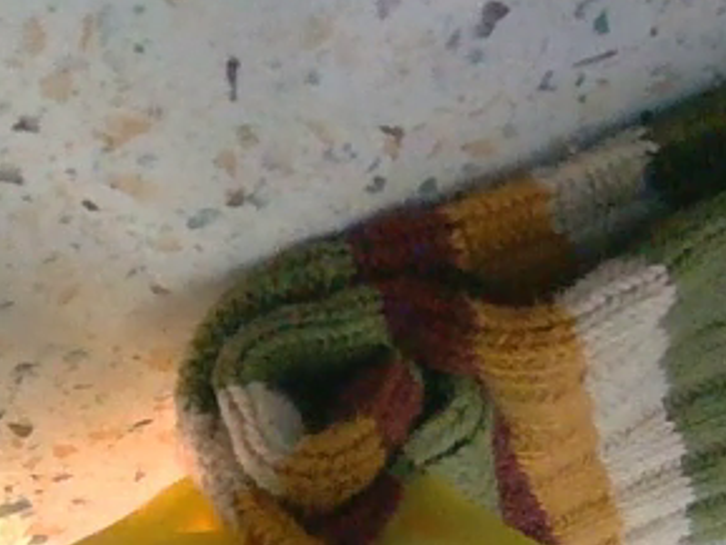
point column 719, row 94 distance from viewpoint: 0.091m
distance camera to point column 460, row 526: 0.081m
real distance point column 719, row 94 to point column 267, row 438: 0.051m
